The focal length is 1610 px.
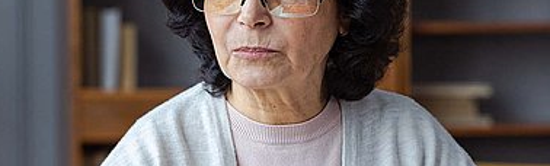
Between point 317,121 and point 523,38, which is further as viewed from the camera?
point 523,38

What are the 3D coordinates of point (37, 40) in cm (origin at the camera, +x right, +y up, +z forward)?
(-75, 13, 502)

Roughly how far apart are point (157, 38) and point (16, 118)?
1.69ft

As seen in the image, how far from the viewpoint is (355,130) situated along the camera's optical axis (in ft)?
6.02

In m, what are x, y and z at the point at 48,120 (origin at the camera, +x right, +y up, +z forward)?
(-0.72, -0.12, 5.06)

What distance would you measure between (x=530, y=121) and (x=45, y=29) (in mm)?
1557

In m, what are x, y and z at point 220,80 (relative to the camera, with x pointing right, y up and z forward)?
(-0.06, 0.00, 1.86)

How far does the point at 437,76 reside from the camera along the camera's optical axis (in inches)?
201

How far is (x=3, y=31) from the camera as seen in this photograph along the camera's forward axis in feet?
16.4

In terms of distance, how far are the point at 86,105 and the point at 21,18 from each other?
42cm

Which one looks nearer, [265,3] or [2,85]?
[265,3]

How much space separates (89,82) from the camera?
4.83 m

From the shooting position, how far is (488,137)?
16.8ft

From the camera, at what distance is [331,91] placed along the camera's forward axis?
6.14ft

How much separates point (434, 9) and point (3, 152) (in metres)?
1.43

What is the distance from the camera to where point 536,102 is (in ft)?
16.9

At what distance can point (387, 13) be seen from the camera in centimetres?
185

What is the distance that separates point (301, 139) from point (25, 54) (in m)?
3.30

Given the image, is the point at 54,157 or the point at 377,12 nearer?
the point at 377,12

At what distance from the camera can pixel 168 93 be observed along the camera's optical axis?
479 centimetres

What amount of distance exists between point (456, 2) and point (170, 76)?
3.05ft
